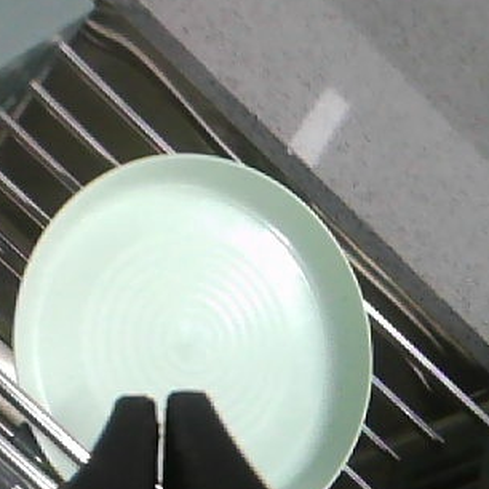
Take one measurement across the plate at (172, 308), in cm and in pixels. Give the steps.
Real size ≈ 17.9 cm
Edge pixels: (30, 262), (370, 373)
Size in pixels = sqrt((370 - 30)^2 + (373 - 262)^2) = 358 px
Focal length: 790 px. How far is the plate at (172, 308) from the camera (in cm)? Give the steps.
Depth = focal length * real size / size in pixels = 790 * 17.9 / 358 = 39.5 cm
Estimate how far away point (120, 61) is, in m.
0.456
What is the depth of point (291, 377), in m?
0.406
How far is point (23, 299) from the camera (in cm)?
34.9
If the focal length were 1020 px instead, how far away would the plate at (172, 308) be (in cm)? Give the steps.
Depth = focal length * real size / size in pixels = 1020 * 17.9 / 358 = 51.0 cm
